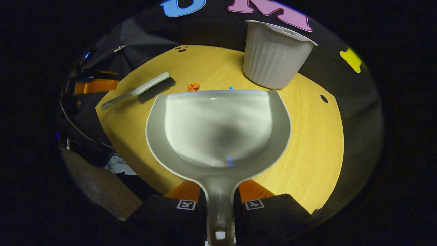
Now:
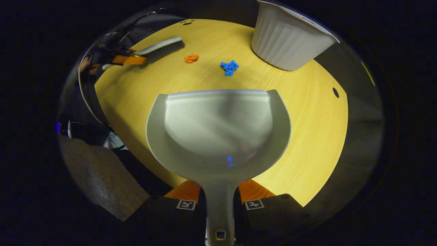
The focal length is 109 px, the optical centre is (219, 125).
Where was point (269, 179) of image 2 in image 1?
[282, 187]
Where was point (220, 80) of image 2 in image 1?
hidden
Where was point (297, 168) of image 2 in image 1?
[305, 172]
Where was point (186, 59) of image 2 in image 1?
[189, 88]
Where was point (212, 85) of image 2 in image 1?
hidden
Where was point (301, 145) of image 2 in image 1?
[304, 151]
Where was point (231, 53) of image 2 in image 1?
[228, 80]
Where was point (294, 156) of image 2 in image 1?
[300, 163]
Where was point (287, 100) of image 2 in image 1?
hidden
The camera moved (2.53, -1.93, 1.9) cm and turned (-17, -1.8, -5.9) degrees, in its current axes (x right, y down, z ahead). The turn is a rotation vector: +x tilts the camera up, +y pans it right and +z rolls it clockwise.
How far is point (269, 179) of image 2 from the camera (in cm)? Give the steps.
Same point in image 1: (282, 187)
Lens distortion: too large to triangulate
Estimated depth ≈ 20.4 cm
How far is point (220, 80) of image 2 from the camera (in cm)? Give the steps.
Same point in image 1: hidden, so can't triangulate
Estimated depth ≈ 24.5 cm
